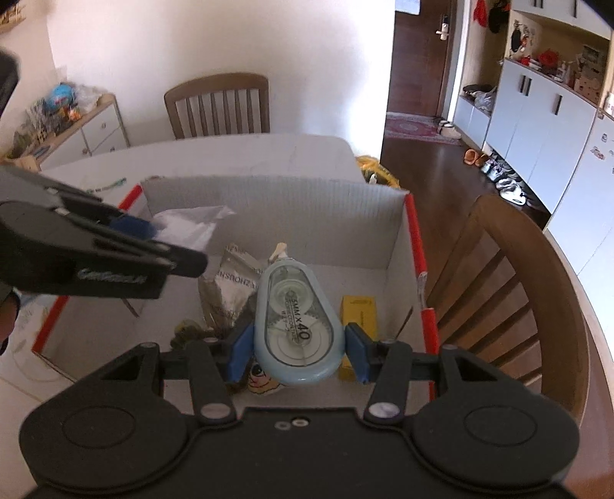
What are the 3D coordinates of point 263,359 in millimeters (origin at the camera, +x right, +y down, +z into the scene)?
(-18, 45, 126)

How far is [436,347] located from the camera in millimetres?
144

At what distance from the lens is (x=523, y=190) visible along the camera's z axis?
159.3 cm

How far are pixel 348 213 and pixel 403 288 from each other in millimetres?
89

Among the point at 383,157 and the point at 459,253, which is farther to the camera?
the point at 383,157

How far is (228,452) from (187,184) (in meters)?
0.27

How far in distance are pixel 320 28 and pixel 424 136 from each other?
5.832ft

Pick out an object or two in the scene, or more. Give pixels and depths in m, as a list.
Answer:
- box (416, 238): 0.202 m
- tape dispenser (297, 326): 0.141 m

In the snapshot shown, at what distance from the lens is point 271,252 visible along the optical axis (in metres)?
0.32

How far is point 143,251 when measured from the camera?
12.0cm

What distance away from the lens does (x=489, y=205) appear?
15.75 inches

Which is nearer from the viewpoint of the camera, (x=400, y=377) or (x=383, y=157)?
(x=400, y=377)

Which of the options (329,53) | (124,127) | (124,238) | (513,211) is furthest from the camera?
(124,127)

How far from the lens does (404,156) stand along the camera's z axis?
2.04 metres

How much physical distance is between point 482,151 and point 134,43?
2621 millimetres

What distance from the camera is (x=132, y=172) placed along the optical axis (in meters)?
0.50

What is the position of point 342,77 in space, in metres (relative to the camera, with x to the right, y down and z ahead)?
(0.173, -0.793, 1.036)

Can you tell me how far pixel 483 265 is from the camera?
1245mm
